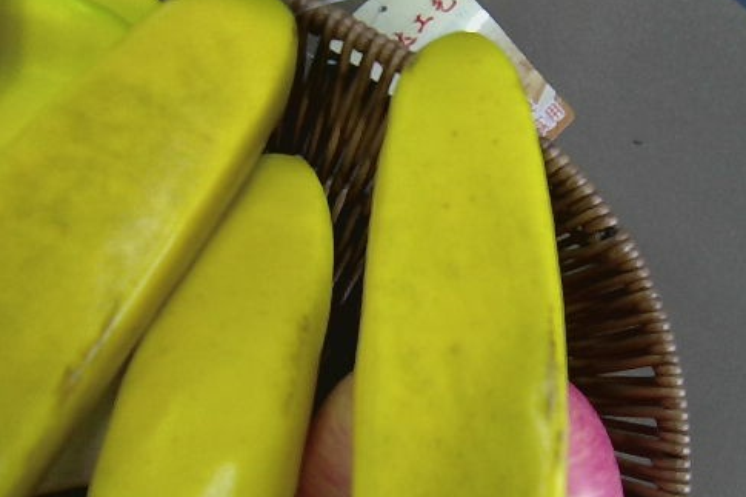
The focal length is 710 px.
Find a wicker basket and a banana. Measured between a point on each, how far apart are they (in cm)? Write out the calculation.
Wicker basket: pixel (623, 363), depth ≈ 19.2 cm
Banana: pixel (459, 368), depth ≈ 11.9 cm
Offset in the image plane ≈ 4.9 cm
Depth offset = 19.2 - 11.9 = 7.3 cm
Distance = sqrt(offset in the image plane^2 + depth offset^2) = sqrt(4.9^2 + 7.3^2) = 8.8 cm
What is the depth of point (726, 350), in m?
0.227
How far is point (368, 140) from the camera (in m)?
0.196
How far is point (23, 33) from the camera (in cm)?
15.7
